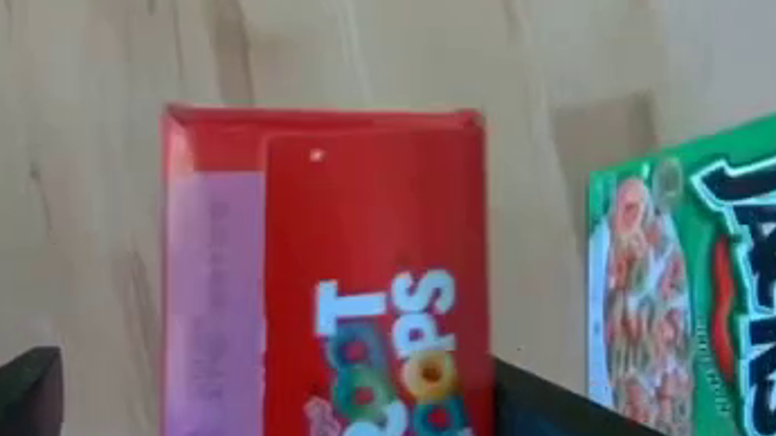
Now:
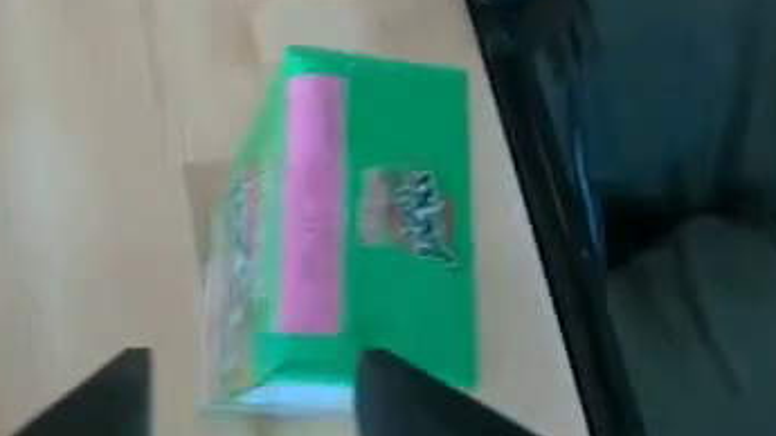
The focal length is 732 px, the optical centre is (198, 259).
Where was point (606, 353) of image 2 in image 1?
out of view
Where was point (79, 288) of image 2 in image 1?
hidden
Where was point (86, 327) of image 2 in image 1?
hidden
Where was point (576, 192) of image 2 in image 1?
out of view
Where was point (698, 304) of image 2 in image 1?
out of view
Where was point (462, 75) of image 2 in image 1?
out of view
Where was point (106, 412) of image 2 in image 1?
on the gripper
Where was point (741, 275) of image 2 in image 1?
out of view
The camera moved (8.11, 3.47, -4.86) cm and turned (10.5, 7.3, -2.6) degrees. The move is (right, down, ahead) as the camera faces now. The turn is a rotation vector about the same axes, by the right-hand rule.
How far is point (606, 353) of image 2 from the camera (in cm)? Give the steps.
Match in image 1: out of view, so can't triangulate
Estimated depth ~ 27.9 cm
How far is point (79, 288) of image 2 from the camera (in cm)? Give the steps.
Match in image 1: hidden, so can't triangulate
Estimated depth ~ 26.0 cm
